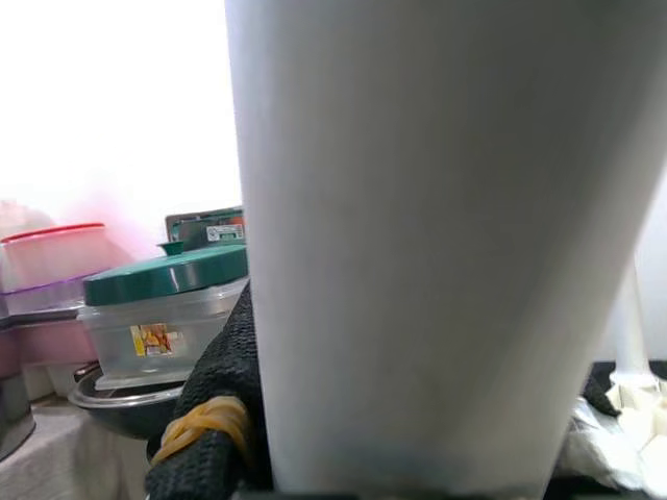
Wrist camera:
Find the depth of the white leg at pixel (x=437, y=240). Reply in plain English. Answer: The camera is 0.05 m from the white leg at pixel (x=437, y=240).
Say the depth of the surface at (x=99, y=15). Reply in plain English. Answer: Roughly 0.93 m.
Quick check: how far is the white leg at pixel (x=437, y=240) from the surface at (x=99, y=15)? Reply in plain English. Answer: I get 1.15 m.
What's the depth of the surface at (x=350, y=466) in this frame? Reply in plain English. Answer: About 0.06 m.
